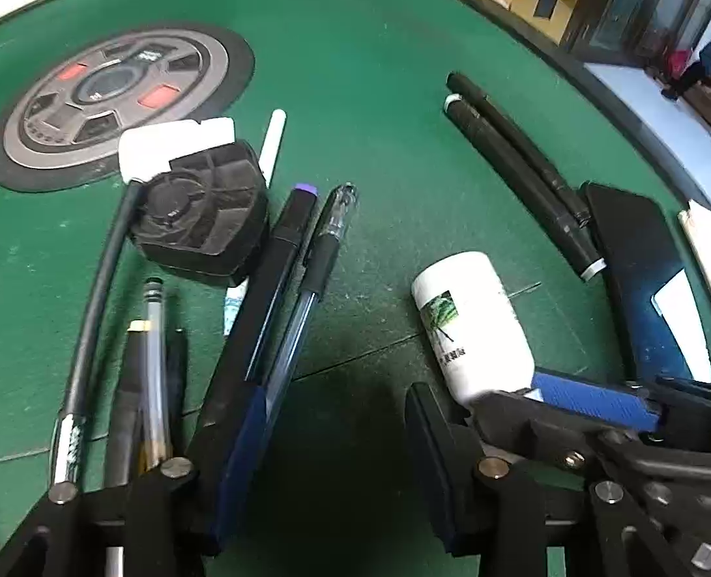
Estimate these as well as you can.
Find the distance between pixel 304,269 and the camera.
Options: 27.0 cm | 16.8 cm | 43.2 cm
16.8 cm
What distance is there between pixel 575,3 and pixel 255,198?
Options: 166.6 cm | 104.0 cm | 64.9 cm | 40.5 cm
166.6 cm
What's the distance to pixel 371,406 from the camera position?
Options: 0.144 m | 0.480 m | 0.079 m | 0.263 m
0.144 m
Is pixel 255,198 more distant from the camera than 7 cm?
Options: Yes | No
Yes
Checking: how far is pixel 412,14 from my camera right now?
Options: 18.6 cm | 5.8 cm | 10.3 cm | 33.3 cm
33.3 cm
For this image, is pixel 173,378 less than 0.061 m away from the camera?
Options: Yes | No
No
